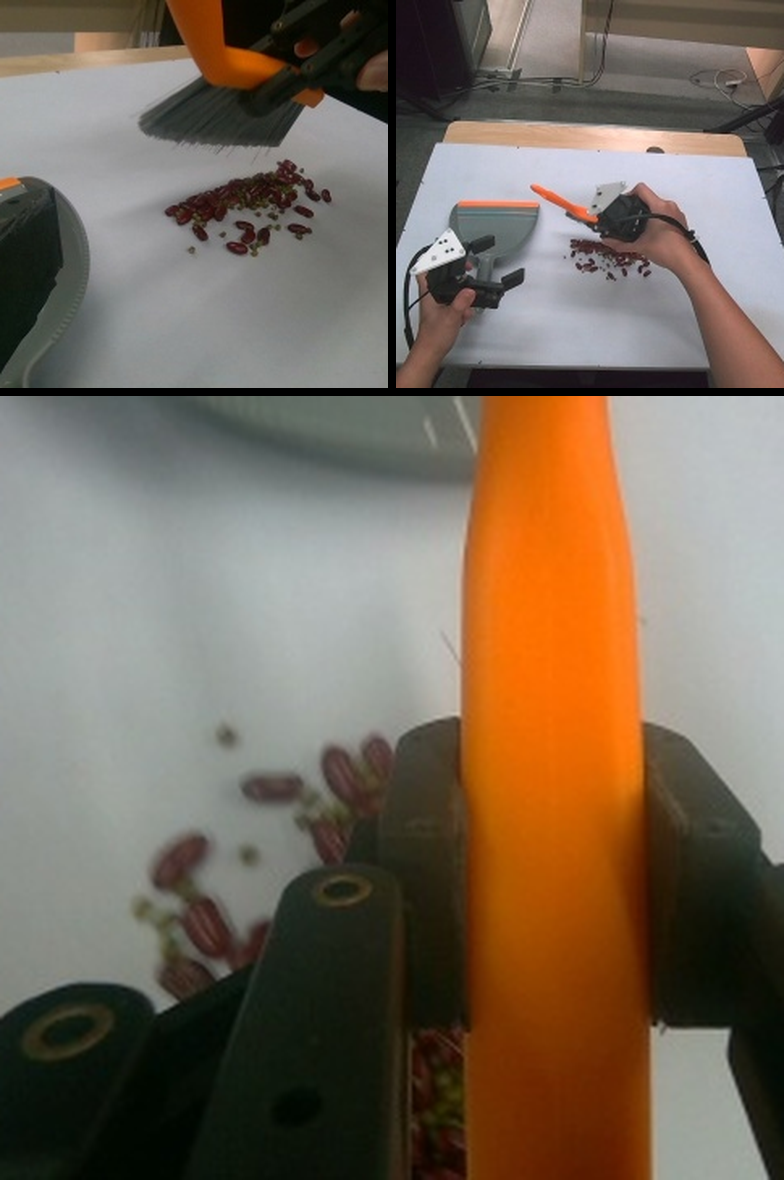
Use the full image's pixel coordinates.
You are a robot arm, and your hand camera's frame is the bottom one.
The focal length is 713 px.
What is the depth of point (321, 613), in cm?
20.5
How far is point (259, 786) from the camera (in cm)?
18.7
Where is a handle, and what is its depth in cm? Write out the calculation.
Location: (553, 724)
Opposite edges: (465, 789), (641, 786)
Size in the image = sqrt((641 - 465)^2 + (789 - 786)^2) = 176 px
Actual size: about 1.8 cm
Distance = focal length * actual size / size in the image = 713 * 1.8 / 176 = 7.3 cm
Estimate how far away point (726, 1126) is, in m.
0.203
